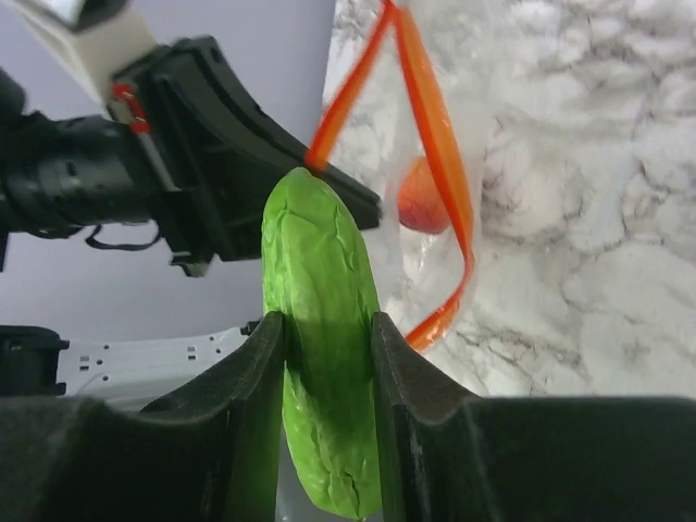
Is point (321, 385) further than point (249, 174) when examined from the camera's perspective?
No

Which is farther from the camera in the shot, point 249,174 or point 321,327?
point 249,174

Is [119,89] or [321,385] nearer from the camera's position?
[321,385]

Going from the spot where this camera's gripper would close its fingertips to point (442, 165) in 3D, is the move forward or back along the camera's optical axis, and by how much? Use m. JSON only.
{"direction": "forward", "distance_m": 0.032}

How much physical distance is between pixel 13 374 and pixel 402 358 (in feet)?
1.497

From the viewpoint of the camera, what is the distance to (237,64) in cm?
66.0

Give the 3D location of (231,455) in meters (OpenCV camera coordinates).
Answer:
(-0.017, 0.027, 0.061)

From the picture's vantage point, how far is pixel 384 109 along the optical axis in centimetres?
51.1

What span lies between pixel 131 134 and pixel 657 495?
19.7 centimetres

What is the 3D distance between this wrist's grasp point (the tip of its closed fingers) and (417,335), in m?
0.081

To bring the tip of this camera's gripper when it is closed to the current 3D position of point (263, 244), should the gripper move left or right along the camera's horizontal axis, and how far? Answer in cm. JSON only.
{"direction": "left", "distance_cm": 2.5}

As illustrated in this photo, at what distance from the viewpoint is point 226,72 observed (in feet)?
0.666

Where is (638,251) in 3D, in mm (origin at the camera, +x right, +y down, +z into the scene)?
(172, -7, 252)

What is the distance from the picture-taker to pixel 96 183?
0.665 ft

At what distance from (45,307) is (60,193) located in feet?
1.972

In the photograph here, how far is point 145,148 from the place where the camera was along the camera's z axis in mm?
180

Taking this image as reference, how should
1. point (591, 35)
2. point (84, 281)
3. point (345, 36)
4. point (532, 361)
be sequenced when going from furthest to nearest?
point (84, 281) > point (345, 36) > point (532, 361) > point (591, 35)

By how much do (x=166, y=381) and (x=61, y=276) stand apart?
360mm

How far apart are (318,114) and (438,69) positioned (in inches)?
13.98

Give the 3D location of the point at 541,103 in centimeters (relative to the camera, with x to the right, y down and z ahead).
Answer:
(14.0, -11.7, 31.2)

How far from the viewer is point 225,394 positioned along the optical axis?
7.8cm

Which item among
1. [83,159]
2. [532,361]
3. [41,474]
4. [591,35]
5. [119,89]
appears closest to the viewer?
[41,474]

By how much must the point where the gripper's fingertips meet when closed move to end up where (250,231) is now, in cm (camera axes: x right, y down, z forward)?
(-4.6, -3.6, 7.3)

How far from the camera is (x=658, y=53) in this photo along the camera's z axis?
0.241 m

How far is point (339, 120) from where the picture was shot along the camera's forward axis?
0.195 m

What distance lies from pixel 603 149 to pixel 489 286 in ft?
0.448

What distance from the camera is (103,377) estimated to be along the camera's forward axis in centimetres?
43.5
